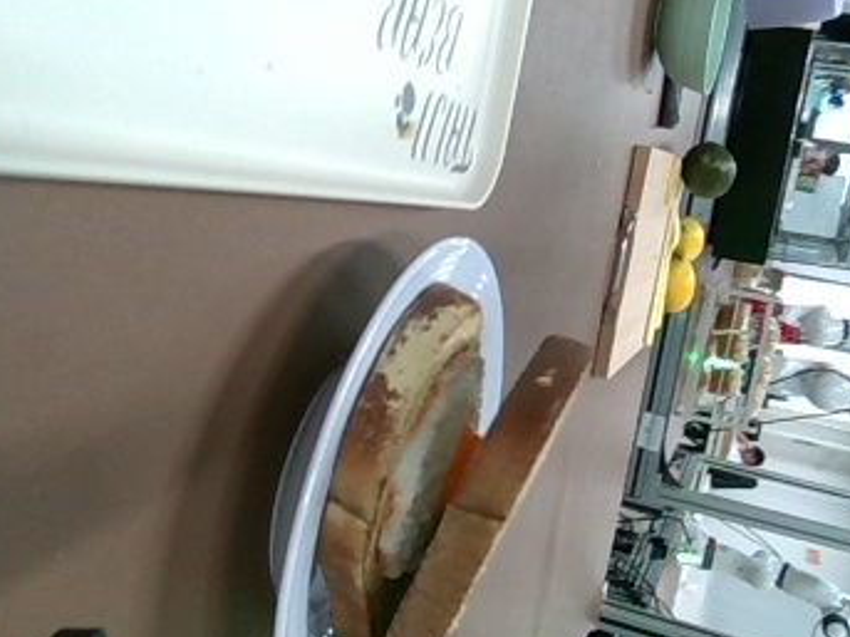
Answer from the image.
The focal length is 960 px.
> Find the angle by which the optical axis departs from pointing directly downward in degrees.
71
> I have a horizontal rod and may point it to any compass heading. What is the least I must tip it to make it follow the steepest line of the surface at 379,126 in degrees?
1
